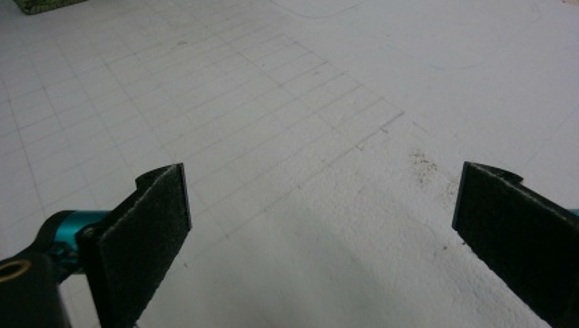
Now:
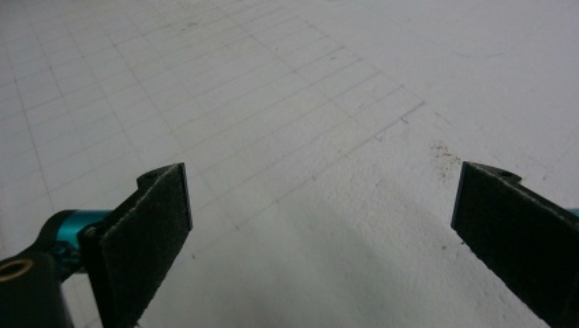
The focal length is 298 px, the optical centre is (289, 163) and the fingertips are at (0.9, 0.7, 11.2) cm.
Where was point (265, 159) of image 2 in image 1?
[253, 170]
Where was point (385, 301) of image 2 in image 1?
[367, 300]
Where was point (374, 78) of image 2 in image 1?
[356, 91]
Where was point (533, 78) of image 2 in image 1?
[502, 88]
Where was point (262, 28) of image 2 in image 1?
[249, 45]
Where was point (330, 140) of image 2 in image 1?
[315, 151]
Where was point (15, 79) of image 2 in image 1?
[9, 99]
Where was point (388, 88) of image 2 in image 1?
[369, 100]
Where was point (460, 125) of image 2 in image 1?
[436, 133]
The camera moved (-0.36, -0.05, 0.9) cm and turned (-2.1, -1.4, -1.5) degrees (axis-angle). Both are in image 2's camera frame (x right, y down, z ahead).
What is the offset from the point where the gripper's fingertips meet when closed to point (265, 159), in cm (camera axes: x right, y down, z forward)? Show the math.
Match in image 1: (253, 170)
Lens distortion: small
Corrected for the turn = (253, 170) rotated by (2.1, 1.4, 1.5) degrees = (260, 158)
Parallax in x = 260 − 265 = -5 px, too small to triangulate
Estimated depth ≈ 16.7 cm
Right of the camera = (x − centre x) × depth ÷ focal length = (265 − 289) × 16.7 ÷ 298 = -1.3 cm
Down from the camera = (y − centre y) × depth ÷ focal length = (159 − 163) × 16.7 ÷ 298 = -0.2 cm
Offset = (right, down, depth) − fingertips = (-1.3, -0.2, 16.7) − (0.9, 0.7, 11.2) = (-2.2, -0.9, 5.5) cm
Would the fingertips close on that exact spot? no
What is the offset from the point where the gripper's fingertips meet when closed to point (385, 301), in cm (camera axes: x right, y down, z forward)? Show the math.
Match in image 1: (367, 300)
Lens distortion: small
Corrected for the turn = (367, 300) rotated by (2.1, 1.4, 1.5) degrees = (370, 290)
Parallax in x = 370 − 385 = -15 px
Pixels from centre = 370 − 289 = 81 px
Depth = (focal length × move right − pixels from centre × move ahead) ÷ parallax = (298 × (-0.36) − 81 × 0.9) ÷ (-15) = (-107.28 − 72.9) ÷ (-15) = -180.18 ÷ (-15) = 12.0 cm
Right of the camera = (x − centre x) × depth ÷ focal length = (385 − 289) × 12.0 ÷ 298 = 3.9 cm
Down from the camera = (y − centre y) × depth ÷ focal length = (301 − 163) × 12.0 ÷ 298 = 5.6 cm
Offset = (right, down, depth) − fingertips = (3.9, 5.6, 12.0) − (0.9, 0.7, 11.2) = (3.0, 4.9, 0.8) cm
Would the fingertips close on that exact spot? no
